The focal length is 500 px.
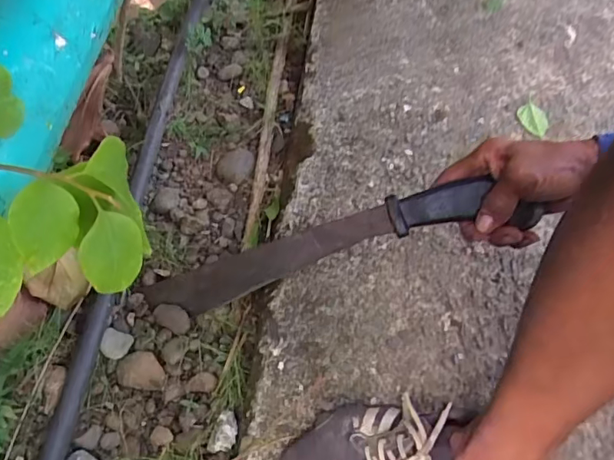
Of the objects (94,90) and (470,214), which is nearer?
(470,214)

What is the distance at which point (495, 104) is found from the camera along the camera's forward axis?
83.2cm

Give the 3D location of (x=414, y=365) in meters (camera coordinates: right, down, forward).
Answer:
(0.114, 0.148, 0.570)

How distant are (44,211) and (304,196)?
1.635 feet

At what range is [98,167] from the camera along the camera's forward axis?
0.18m

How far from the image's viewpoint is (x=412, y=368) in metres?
0.57

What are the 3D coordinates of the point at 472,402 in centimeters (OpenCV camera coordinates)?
(17.2, 18.5, 56.2)

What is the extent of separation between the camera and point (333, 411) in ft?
1.60

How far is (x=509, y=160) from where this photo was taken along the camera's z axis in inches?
19.18

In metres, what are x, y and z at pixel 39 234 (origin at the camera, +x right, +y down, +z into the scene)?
(-0.097, 0.002, 0.170)

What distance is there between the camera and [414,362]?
1.876ft

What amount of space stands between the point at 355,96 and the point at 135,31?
1.228 feet

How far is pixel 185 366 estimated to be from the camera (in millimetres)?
578

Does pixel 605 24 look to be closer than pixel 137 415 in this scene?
No

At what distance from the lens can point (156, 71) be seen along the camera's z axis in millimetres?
809

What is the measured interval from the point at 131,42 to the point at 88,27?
22.12 inches

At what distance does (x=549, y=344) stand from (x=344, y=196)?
0.37 metres

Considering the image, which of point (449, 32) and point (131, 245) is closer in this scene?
point (131, 245)

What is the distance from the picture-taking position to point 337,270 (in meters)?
0.61

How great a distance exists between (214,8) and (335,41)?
0.755ft

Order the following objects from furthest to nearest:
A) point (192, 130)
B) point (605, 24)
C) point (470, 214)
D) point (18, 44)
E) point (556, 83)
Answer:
point (605, 24)
point (556, 83)
point (192, 130)
point (470, 214)
point (18, 44)

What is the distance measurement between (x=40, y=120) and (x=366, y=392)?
1.403 ft

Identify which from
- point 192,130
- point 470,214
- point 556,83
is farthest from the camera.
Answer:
point 556,83
